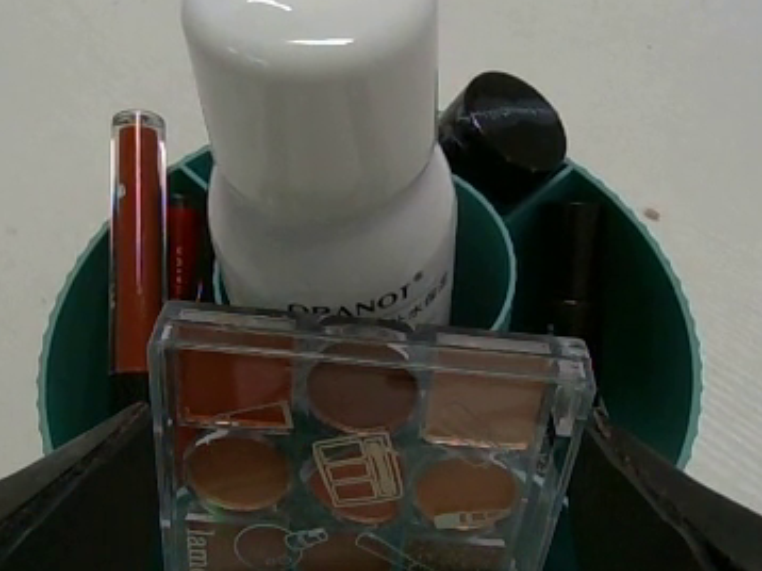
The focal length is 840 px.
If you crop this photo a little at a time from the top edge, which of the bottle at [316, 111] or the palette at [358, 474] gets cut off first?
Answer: the bottle
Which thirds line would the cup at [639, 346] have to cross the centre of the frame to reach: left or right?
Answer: left
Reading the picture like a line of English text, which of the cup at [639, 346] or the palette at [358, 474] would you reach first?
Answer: the palette
